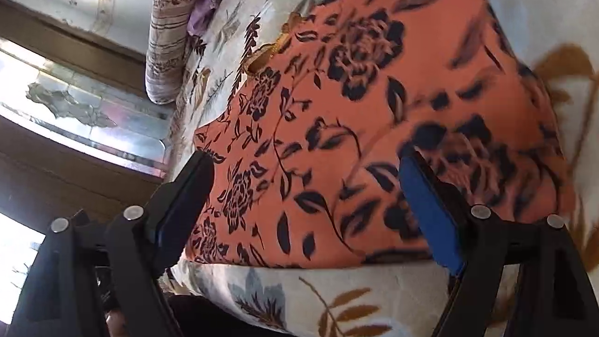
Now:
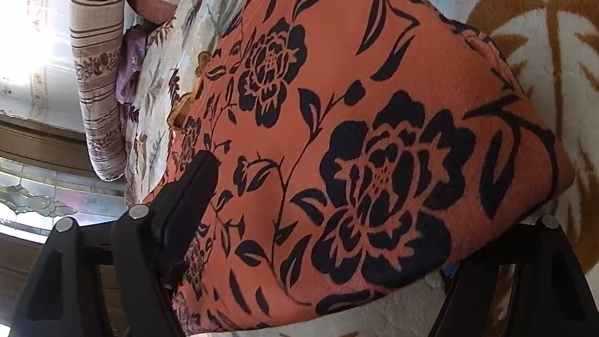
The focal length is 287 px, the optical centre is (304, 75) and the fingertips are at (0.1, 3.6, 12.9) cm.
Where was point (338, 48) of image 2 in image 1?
[431, 56]
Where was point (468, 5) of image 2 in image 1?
[537, 52]
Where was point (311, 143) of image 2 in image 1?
[393, 127]
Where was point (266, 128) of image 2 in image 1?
[350, 101]
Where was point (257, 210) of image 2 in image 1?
[327, 167]
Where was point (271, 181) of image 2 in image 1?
[346, 146]
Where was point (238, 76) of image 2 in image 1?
[331, 47]
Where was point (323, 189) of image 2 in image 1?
[397, 166]
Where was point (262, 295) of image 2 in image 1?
[312, 239]
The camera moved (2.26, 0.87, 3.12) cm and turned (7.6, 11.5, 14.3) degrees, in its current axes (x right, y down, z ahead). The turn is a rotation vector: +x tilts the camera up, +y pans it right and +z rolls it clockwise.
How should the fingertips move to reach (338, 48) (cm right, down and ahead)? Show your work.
Same point in image 1: (431, 56)
Lens distortion: too large to triangulate
Depth ≈ 13.9 cm
Right of the camera = (x − centre x) × depth ÷ focal length = (338 − 304) × 13.9 ÷ 287 = 1.6 cm
Down from the camera = (y − centre y) × depth ÷ focal length = (48 − 75) × 13.9 ÷ 287 = -1.3 cm
Offset = (right, down, depth) − fingertips = (1.6, -1.3, 13.9) − (0.1, 3.6, 12.9) = (1.5, -4.9, 1.0) cm
Between the fingers? no
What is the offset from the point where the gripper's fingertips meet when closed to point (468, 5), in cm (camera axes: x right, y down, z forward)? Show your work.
Same point in image 1: (537, 52)
Lens distortion: too large to triangulate
Depth ≈ 11.0 cm
Right of the camera ≈ 7.3 cm
Down from the camera ≈ -3.1 cm
Offset = (right, down, depth) − fingertips = (7.3, -3.1, 11.0) − (0.1, 3.6, 12.9) = (7.2, -6.7, -1.9) cm
Between the fingers? no
